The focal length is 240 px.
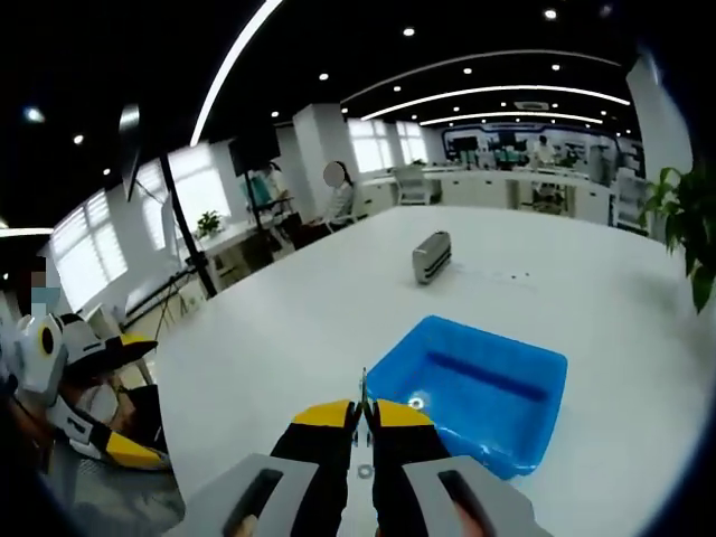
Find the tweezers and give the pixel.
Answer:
(364, 387)

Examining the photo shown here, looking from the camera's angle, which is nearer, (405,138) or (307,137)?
(307,137)

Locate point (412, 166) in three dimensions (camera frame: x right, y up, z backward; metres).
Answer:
(0.640, 1.513, -2.623)

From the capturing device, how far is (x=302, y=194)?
4566 millimetres

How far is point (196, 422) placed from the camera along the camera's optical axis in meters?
0.229

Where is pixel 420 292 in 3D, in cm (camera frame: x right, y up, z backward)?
(10.4, -0.9, -40.7)

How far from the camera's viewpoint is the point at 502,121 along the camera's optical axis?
3974mm

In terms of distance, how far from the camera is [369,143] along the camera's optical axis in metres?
5.093

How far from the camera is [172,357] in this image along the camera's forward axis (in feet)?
1.232

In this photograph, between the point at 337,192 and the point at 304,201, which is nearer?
the point at 337,192

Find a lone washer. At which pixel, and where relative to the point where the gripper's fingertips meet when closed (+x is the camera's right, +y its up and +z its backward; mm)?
[416,401], offset (54, -57, -97)

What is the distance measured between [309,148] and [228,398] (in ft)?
14.444

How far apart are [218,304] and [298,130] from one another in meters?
4.308

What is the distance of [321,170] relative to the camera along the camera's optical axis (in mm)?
3830

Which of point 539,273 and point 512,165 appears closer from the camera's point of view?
point 539,273

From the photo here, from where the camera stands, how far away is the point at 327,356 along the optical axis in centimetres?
31.7

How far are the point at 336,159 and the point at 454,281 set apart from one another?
419.7 centimetres

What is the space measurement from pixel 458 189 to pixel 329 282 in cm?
242.0

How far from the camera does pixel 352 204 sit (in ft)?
7.304
